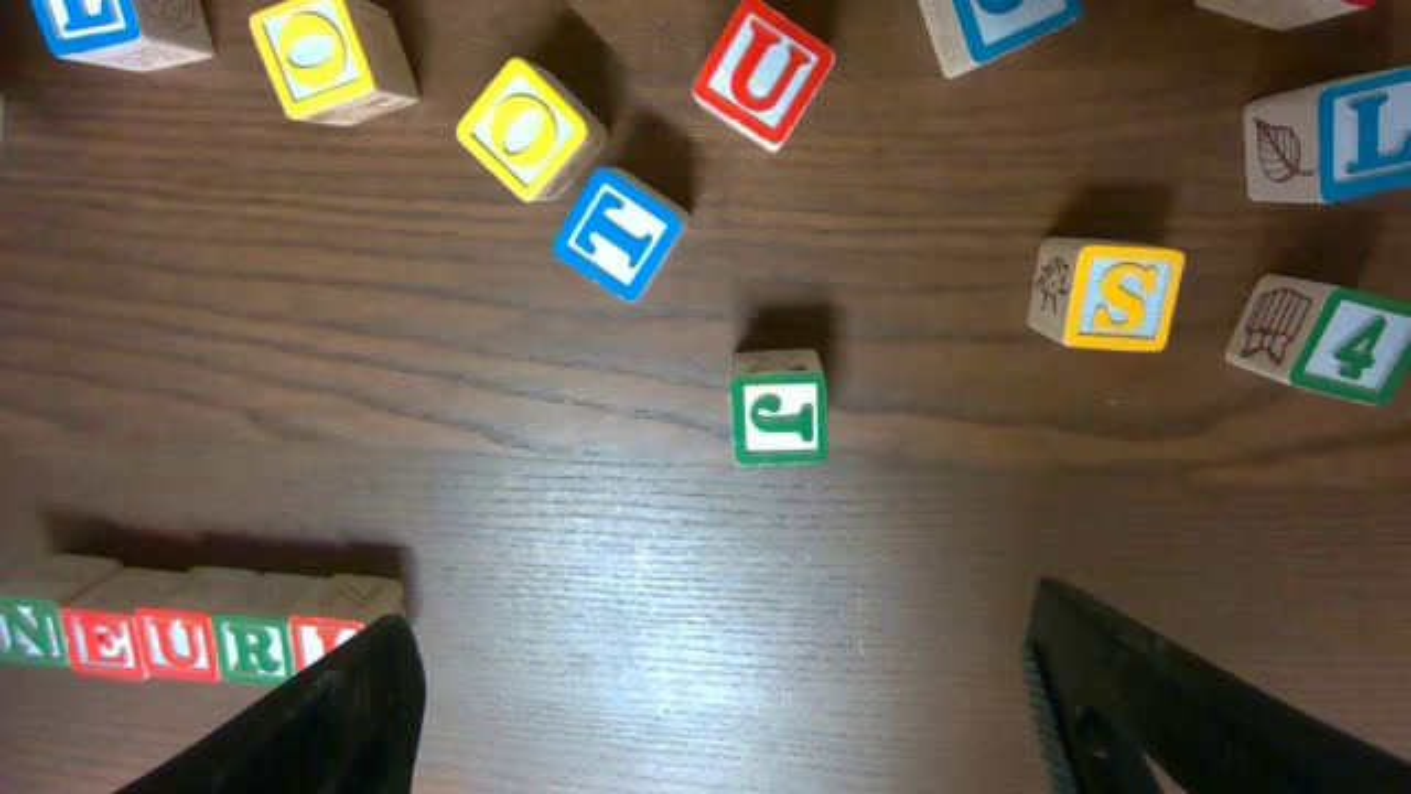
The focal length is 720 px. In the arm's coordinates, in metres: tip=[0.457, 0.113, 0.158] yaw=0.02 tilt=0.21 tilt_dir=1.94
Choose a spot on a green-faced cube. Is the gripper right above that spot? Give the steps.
Green-faced cube: pixel (777, 384)
Spot straight below the gripper: (731, 405)
Error right in the picture ~ 0.014 m
Error up in the picture ~ 0.008 m
Picture right, in the arm's axes = (cos(yaw), sin(yaw)) = (cos(0.02), sin(0.02)) = (1.000, 0.020)
Picture up, in the arm's axes = (-sin(yaw), cos(yaw)) = (-0.020, 1.000)
Move = error right * picture right + error up * picture up = 0.014 * (1.000, 0.020) + 0.008 * (-0.020, 1.000) = (0.014, 0.008) m
New position = tip + move = (0.457, 0.113) + (0.014, 0.008) = (0.471, 0.121) m
Length of the move = sqrt(0.014**2 + 0.008**2) = 0.016 m
Lined up (within 0.02 m)? 0.016 < 0.02, so yes
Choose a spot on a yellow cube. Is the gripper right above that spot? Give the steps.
Yellow cube: pixel (325, 40)
Spot straight below the gripper: (731, 405)
Error right in the picture ~ -0.118 m
Error up in the picture ~ 0.106 m
Picture right, in the arm's axes = (cos(yaw), sin(yaw)) = (cos(0.02), sin(0.02)) = (1.000, 0.020)
Picture up, in the arm's axes = (-sin(yaw), cos(yaw)) = (-0.020, 1.000)
Move = error right * picture right + error up * picture up = -0.118 * (1.000, 0.020) + 0.106 * (-0.020, 1.000) = (-0.120, 0.104) m
New position = tip + move = (0.457, 0.113) + (-0.120, 0.104) = (0.337, 0.217) m
Length of the move = sqrt((-0.120)**2 + 0.104**2) = 0.159 m
Lined up (within 0.02 m)? 0.159 >= 0.02, so no
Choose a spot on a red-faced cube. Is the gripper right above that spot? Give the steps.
Red-faced cube: pixel (766, 67)
Spot straight below the gripper: (731, 405)
Error right in the picture ~ 0.008 m
Error up in the picture ~ 0.098 m
Picture right, in the arm's axes = (cos(yaw), sin(yaw)) = (cos(0.02), sin(0.02)) = (1.000, 0.020)
Picture up, in the arm's axes = (-sin(yaw), cos(yaw)) = (-0.020, 1.000)
Move = error right * picture right + error up * picture up = 0.008 * (1.000, 0.020) + 0.098 * (-0.020, 1.000) = (0.006, 0.098) m
New position = tip + move = (0.457, 0.113) + (0.006, 0.098) = (0.463, 0.211) m
Length of the move = sqrt(0.006**2 + 0.098**2) = 0.098 m
Lined up (within 0.02 m)? 0.098 >= 0.02, so no
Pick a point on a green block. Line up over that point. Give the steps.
Green block: pixel (1354, 360)
Spot straight below the gripper: (731, 405)
Error right in the picture ~ 0.181 m
Error up in the picture ~ 0.019 m
Picture right, in the arm's axes = (cos(yaw), sin(yaw)) = (cos(0.02), sin(0.02)) = (1.000, 0.020)
Picture up, in the arm's axes = (-sin(yaw), cos(yaw)) = (-0.020, 1.000)
Move = error right * picture right + error up * picture up = 0.181 * (1.000, 0.020) + 0.019 * (-0.020, 1.000) = (0.181, 0.023) m
New position = tip + move = (0.457, 0.113) + (0.181, 0.023) = (0.638, 0.136) m
Length of the move = sqrt(0.181**2 + 0.023**2) = 0.182 m
Lined up to begin with (within 0.02 m)? 0.182 >= 0.02, so no
